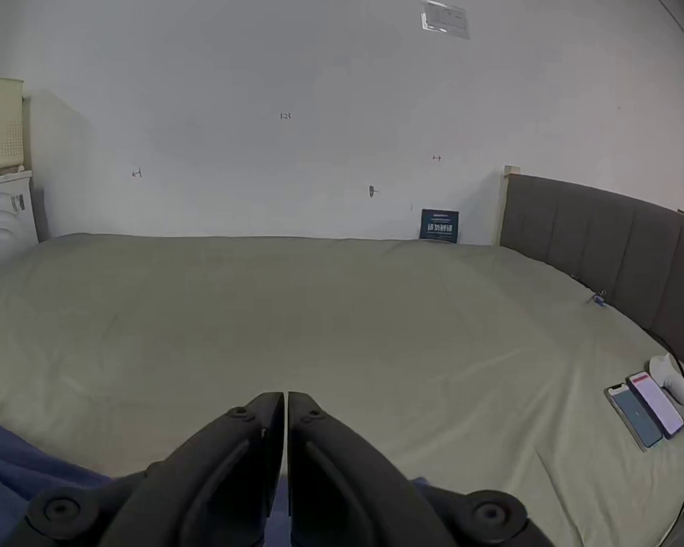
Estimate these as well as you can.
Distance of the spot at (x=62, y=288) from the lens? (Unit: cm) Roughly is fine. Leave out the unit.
49
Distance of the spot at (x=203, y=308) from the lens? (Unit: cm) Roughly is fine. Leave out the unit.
51
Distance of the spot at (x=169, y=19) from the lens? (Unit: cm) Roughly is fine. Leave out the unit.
75
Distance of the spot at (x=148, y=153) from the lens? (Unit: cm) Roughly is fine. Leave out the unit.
95
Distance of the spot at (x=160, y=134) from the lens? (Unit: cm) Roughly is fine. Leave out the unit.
93
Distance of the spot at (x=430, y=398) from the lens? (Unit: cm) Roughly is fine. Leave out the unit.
36
